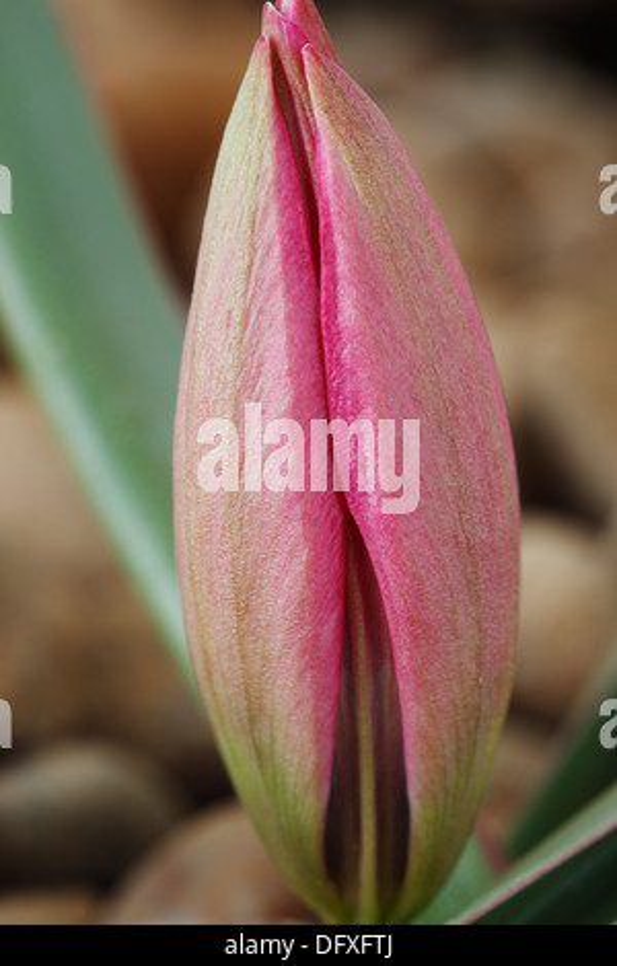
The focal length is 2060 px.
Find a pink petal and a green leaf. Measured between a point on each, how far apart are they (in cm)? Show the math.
Pink petal: pixel (262, 533), depth ≈ 8.7 cm
Green leaf: pixel (459, 886), depth ≈ 10.4 cm
Difference in the image plane ≈ 2.1 cm
Depth difference = 10.4 - 8.7 = 1.7 cm
Straight-line distance = sqrt(difference in the image plane^2 + depth difference^2) = sqrt(2.1^2 + 1.7^2) = 2.7 cm
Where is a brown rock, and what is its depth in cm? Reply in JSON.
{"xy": [206, 878], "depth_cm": 12.6}
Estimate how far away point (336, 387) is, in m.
0.085
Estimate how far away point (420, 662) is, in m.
0.089
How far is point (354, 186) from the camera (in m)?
0.084
